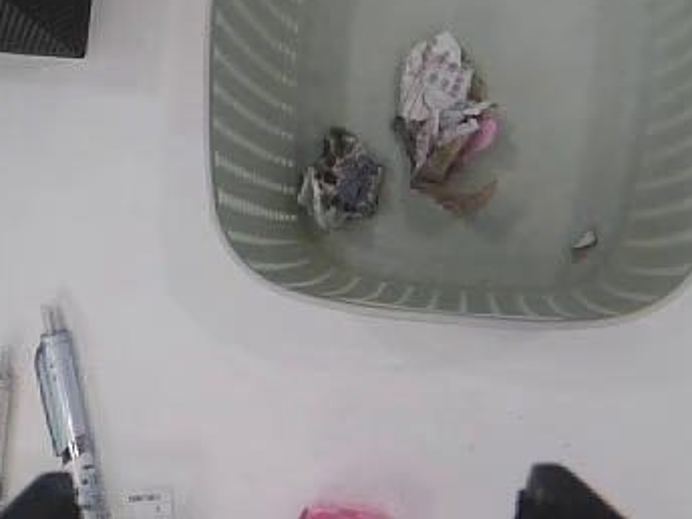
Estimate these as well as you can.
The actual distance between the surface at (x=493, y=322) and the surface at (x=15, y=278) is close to 20.9 centimetres.
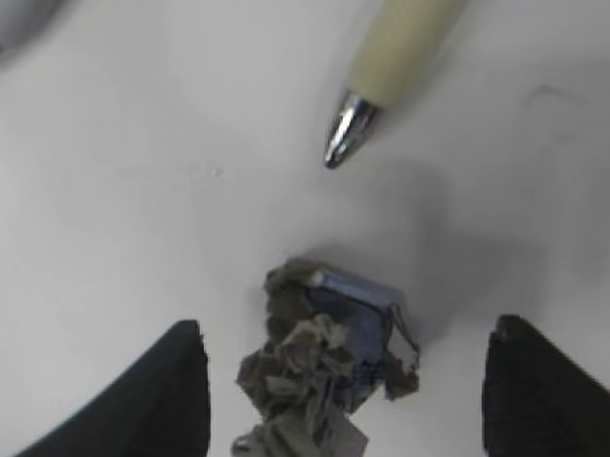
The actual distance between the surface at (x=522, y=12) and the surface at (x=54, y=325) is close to 12.6 centimetres.
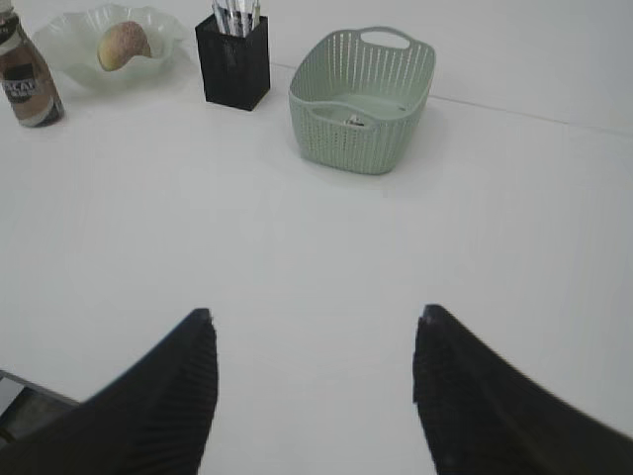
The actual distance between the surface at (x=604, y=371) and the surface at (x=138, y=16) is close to 80.4 centimetres.
